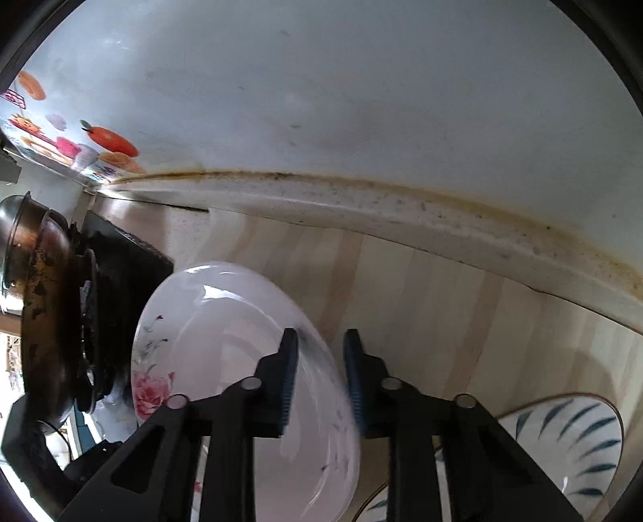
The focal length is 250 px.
[INFO] foreground pick, point (397, 256) vs point (381, 435): point (381, 435)
[INFO] straight-line distance point (473, 437) to point (397, 256): 10.2 cm
[INFO] Euclidean distance point (176, 383) to point (204, 112): 20.9 cm
[INFO] farther of point (473, 437) and point (201, 257): point (201, 257)
[INFO] measured depth of point (427, 170): 8.4 cm
